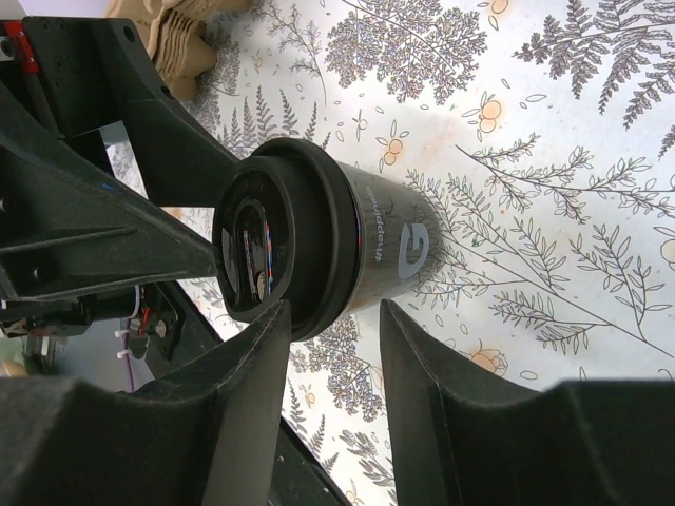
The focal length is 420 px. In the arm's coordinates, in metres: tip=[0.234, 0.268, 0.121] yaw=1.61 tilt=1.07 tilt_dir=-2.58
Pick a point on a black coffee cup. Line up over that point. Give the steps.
Black coffee cup: pixel (314, 232)
Spot straight below the gripper: (468, 292)
Offset right in the image ≈ -0.010 m
Offset up in the image ≈ 0.028 m
Image right, in the arm's axes = (cos(yaw), sin(yaw)) = (cos(1.61), sin(1.61)) = (-0.039, 0.999)
Image up, in the arm's axes = (-sin(yaw), cos(yaw)) = (-0.999, -0.039)
Move = offset right * image right + offset up * image up = -0.010 * (-0.039, 0.999) + 0.028 * (-0.999, -0.039) = (-0.028, -0.011) m
Target = tip + move = (0.234, 0.268) + (-0.028, -0.011) = (0.206, 0.257) m
Distance to move = sqrt((-0.028)^2 + (-0.011)^2) = 0.030 m
Lined up to begin with (within 0.02 m)? 0.030 >= 0.02, so no
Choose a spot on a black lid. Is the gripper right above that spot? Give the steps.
Black lid: pixel (285, 220)
Spot straight below the gripper: (468, 292)
Offset right in the image ≈ -0.018 m
Offset up in the image ≈ 0.033 m
Image right, in the arm's axes = (cos(yaw), sin(yaw)) = (cos(1.61), sin(1.61)) = (-0.039, 0.999)
Image up, in the arm's axes = (-sin(yaw), cos(yaw)) = (-0.999, -0.039)
Move = offset right * image right + offset up * image up = -0.018 * (-0.039, 0.999) + 0.033 * (-0.999, -0.039) = (-0.032, -0.019) m
Target = tip + move = (0.234, 0.268) + (-0.032, -0.019) = (0.202, 0.249) m
Distance to move = sqrt((-0.032)^2 + (-0.019)^2) = 0.037 m
Lined up (within 0.02 m)? 0.037 >= 0.02, so no
